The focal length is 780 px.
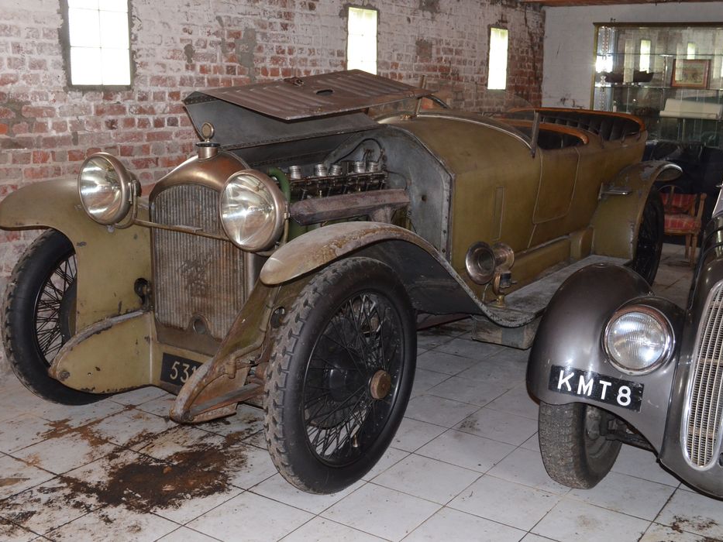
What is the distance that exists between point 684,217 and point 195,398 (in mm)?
5025

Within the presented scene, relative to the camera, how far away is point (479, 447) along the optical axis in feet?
11.4

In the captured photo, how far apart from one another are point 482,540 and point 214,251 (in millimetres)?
1554

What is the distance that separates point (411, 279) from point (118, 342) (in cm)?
135

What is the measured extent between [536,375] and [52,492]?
6.20 ft

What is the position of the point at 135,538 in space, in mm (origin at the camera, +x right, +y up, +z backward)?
(-777, -923, -2682)

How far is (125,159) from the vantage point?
464 centimetres

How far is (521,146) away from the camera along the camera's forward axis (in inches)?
171

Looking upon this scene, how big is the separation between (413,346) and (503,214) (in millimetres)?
1169

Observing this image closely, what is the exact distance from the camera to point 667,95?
8879mm

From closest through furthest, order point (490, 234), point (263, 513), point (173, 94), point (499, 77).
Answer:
point (263, 513) → point (490, 234) → point (173, 94) → point (499, 77)

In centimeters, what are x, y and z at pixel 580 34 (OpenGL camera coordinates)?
(268, 290, -959)

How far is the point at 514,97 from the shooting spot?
4.98 metres

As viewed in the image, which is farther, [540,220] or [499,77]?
[499,77]

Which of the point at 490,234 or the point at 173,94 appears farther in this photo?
the point at 173,94

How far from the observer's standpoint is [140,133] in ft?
15.4

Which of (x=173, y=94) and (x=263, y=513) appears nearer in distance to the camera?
(x=263, y=513)

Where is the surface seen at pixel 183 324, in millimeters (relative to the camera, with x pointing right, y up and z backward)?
(-782, -233, -3414)

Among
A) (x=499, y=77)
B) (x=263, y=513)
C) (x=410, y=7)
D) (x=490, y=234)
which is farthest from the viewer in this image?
(x=499, y=77)

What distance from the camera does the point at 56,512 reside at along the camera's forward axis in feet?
9.34

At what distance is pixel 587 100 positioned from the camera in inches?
380

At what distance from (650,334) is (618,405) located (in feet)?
0.86

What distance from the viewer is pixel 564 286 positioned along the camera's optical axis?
9.79ft
